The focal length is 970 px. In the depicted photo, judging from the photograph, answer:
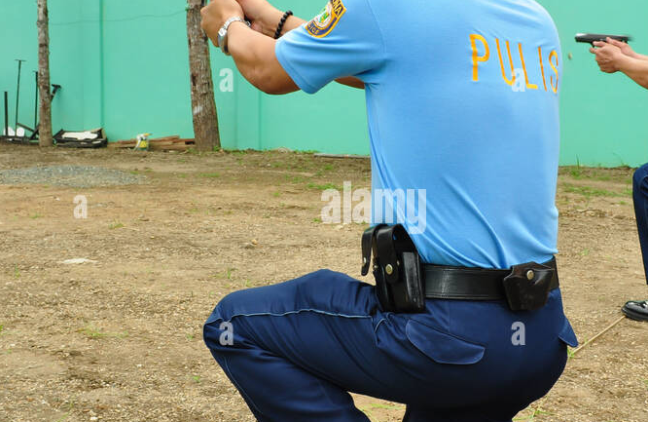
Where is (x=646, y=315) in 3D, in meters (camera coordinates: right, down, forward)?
(1.53, 0.49, 4.54)

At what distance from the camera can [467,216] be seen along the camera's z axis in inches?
83.0

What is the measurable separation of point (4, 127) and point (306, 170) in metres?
7.60

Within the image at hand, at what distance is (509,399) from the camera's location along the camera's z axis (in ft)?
7.23

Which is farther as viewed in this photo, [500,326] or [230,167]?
[230,167]

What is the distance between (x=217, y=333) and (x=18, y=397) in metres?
1.41

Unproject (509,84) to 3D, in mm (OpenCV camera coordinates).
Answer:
(409, -279, 2146)

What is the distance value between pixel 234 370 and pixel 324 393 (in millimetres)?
217

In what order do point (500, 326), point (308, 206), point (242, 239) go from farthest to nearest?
point (308, 206)
point (242, 239)
point (500, 326)

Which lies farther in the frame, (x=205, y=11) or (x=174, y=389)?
(x=174, y=389)

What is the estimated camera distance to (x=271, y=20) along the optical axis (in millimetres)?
2791

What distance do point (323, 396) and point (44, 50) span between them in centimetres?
1397

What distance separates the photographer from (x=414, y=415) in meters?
2.48

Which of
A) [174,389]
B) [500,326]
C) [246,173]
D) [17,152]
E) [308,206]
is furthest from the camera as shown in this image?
[17,152]

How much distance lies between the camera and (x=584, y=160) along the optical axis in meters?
12.7

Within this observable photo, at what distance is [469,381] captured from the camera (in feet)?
6.75

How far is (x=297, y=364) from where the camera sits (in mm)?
2165

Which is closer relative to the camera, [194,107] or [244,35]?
[244,35]

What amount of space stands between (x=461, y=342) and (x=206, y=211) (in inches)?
240

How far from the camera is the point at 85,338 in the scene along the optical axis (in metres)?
4.08

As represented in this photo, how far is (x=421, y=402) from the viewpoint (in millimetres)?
2132

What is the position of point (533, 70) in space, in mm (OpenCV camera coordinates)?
(477, -318, 2209)

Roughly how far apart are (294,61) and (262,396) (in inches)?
30.2
